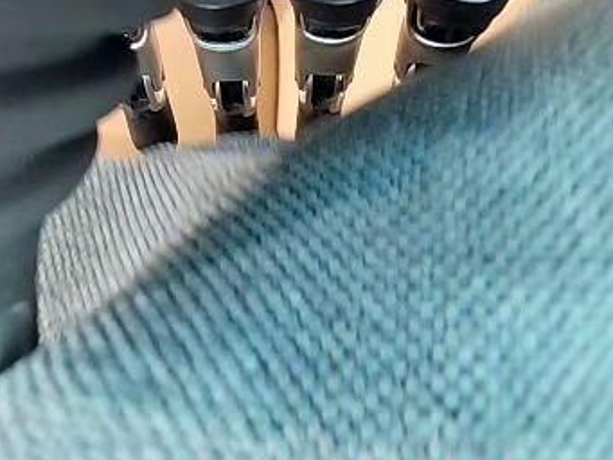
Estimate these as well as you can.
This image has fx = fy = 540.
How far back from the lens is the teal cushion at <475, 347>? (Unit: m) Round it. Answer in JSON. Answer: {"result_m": 0.09}
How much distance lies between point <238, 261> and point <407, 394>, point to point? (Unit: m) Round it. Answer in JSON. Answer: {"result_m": 0.03}
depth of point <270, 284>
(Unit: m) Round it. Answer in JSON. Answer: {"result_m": 0.09}
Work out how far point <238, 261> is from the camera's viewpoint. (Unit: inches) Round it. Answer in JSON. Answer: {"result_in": 4}
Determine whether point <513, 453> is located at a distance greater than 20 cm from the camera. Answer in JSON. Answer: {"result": false}
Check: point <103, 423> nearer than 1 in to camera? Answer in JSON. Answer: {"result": false}
